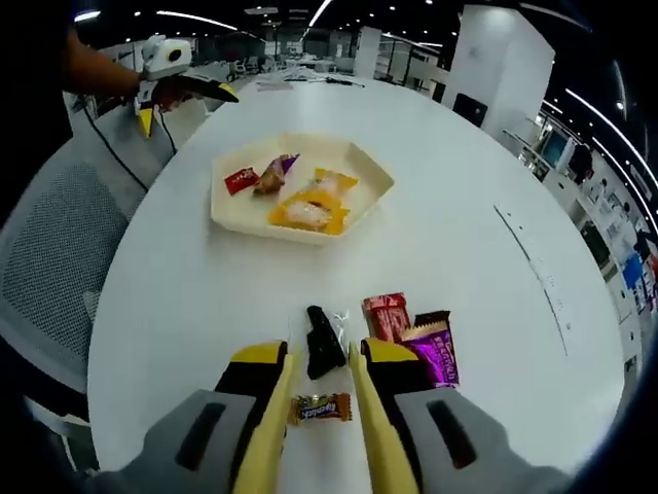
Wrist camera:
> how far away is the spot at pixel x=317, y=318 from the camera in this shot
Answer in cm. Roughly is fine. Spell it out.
fifteen centimetres
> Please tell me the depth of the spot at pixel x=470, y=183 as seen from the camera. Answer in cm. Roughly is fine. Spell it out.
thirty-four centimetres
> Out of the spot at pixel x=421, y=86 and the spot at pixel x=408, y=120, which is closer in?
the spot at pixel x=408, y=120
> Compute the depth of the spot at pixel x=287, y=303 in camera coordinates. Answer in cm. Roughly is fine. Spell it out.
seventeen centimetres
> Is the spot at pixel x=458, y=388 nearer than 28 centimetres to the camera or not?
yes
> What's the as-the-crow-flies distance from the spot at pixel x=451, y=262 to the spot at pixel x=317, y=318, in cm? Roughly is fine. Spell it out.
sixteen centimetres
